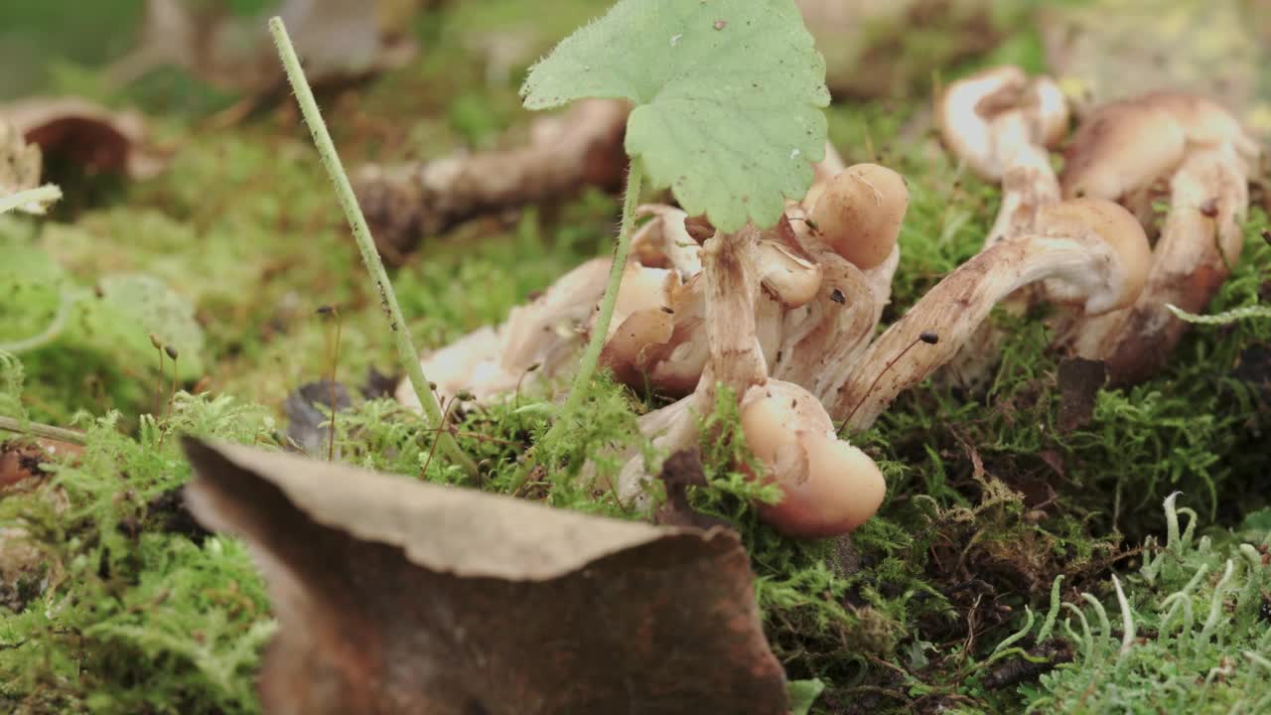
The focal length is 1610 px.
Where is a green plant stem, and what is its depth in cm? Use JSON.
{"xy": [365, 243], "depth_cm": 16.0}
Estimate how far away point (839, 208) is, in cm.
16.4
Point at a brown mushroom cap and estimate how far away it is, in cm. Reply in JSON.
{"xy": [808, 463], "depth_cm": 14.8}
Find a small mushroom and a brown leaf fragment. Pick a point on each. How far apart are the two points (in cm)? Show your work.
Small mushroom: pixel (967, 297), depth: about 17.2 cm
Brown leaf fragment: pixel (481, 597), depth: about 13.5 cm
Offset in the image plane: about 5.5 cm
Depth offset = 17.2 - 13.5 = 3.7 cm
Distance = sqrt(offset in the image plane^2 + depth offset^2) = sqrt(5.5^2 + 3.7^2) = 6.6 cm
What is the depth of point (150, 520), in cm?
14.8
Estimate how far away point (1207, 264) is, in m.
0.19
